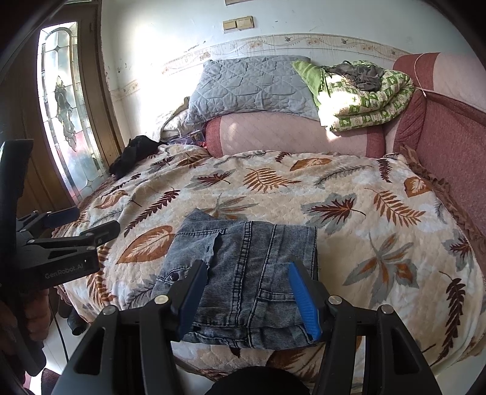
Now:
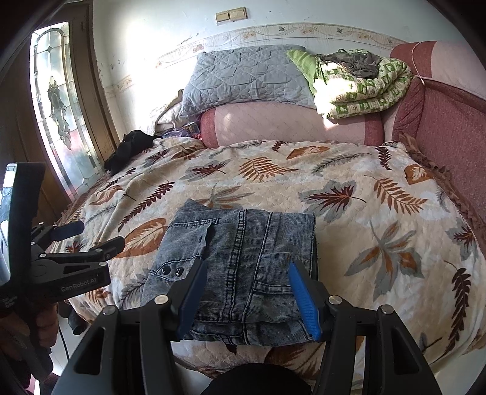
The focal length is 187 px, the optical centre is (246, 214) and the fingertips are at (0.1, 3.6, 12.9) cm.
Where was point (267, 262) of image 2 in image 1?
[271, 272]
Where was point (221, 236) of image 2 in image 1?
[228, 246]
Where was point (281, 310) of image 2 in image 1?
[283, 316]
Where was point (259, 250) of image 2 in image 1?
[263, 260]
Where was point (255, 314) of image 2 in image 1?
[259, 319]
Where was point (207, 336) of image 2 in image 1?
[213, 339]
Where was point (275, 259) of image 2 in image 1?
[278, 269]
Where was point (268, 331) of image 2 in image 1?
[272, 335]
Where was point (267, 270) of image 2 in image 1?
[271, 279]
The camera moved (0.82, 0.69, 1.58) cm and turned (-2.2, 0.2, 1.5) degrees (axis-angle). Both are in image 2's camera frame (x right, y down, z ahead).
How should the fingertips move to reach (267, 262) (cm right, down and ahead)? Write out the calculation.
Same point in image 1: (271, 272)
Lens distortion: small
Without the rotation = (271, 272) rotated by (2.2, -0.2, -1.5) degrees = (271, 264)
Shift in x = 271 - 267 = 4 px, too small to triangulate
Depth ≈ 22.6 cm
Right of the camera ≈ 2.6 cm
Down from the camera ≈ 6.0 cm
Offset = (right, down, depth) - fingertips = (2.6, 6.0, 22.6) - (0.1, 3.6, 12.9) = (2.5, 2.4, 9.7) cm
Is that point where the fingertips would close? no
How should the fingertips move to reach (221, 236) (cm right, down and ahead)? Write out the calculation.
Same point in image 1: (228, 246)
Lens distortion: small
Without the rotation = (228, 246) rotated by (2.2, -0.2, -1.5) degrees = (228, 239)
Shift in x = 228 - 221 = 7 px, too small to triangulate
Depth ≈ 25.6 cm
Right of the camera = (x - centre x) × depth / focal length = (221 - 246) × 25.6 / 187 = -3.4 cm
Down from the camera = (y - centre y) × depth / focal length = (236 - 214) × 25.6 / 187 = 3.0 cm
Offset = (right, down, depth) - fingertips = (-3.4, 3.0, 25.6) - (0.1, 3.6, 12.9) = (-3.5, -0.6, 12.7) cm
Is that point where the fingertips would close? no
